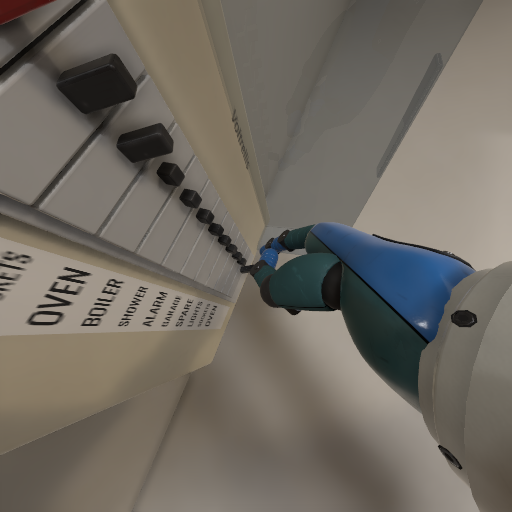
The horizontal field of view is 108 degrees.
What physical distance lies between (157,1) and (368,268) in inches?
5.35

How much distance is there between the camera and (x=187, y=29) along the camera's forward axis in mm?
90

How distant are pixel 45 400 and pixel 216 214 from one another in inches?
4.94

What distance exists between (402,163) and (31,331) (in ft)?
2.042

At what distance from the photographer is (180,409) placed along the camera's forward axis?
347mm

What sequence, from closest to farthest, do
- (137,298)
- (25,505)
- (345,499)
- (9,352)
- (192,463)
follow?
(9,352), (137,298), (25,505), (345,499), (192,463)

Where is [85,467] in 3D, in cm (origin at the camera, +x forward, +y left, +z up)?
(19.8, 18.3, -22.7)

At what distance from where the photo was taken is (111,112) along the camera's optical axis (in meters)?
0.064

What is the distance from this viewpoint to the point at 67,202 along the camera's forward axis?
5.8cm

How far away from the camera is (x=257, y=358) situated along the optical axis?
35.2 centimetres

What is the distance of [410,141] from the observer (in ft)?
1.498

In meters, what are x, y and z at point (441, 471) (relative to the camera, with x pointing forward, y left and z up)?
(0.257, -0.260, -0.301)

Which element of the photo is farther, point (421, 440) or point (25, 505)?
point (421, 440)

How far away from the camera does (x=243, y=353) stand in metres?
0.360

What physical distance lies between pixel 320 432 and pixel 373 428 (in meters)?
0.081

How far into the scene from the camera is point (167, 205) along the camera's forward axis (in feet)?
0.309

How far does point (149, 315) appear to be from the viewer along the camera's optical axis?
12.0 cm

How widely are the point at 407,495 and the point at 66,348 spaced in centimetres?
45.0

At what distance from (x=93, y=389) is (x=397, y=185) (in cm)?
57.3

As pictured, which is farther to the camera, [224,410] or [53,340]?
[224,410]

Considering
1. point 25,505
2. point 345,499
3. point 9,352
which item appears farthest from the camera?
point 345,499

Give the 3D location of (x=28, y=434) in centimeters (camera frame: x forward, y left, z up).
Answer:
(7.7, 9.5, -7.4)

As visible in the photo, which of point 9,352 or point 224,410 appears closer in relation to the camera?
point 9,352
